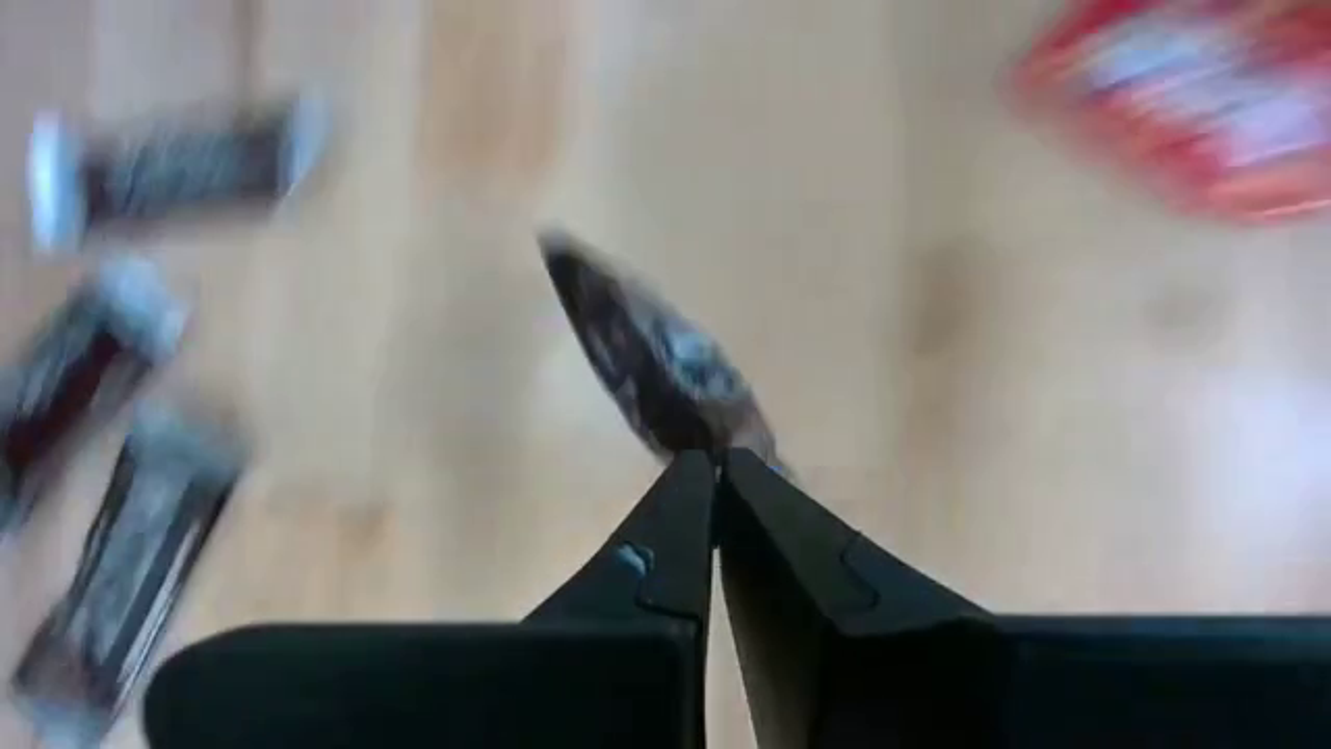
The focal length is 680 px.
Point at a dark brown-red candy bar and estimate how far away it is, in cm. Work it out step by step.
Position in the image: (181, 458)
Edges: (80, 558), (176, 604)
Apparent size = √((176 − 80)² + (604 − 558)²) = 106 px
Real size ≈ 2.8 cm
Distance = focal length × real size ÷ apparent size = 680 × 2.8 ÷ 106 = 18.0 cm
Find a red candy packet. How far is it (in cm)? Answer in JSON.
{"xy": [1186, 82], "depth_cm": 17.1}
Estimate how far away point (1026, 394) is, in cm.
17.9
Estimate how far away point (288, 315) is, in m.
0.18
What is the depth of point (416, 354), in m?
0.18
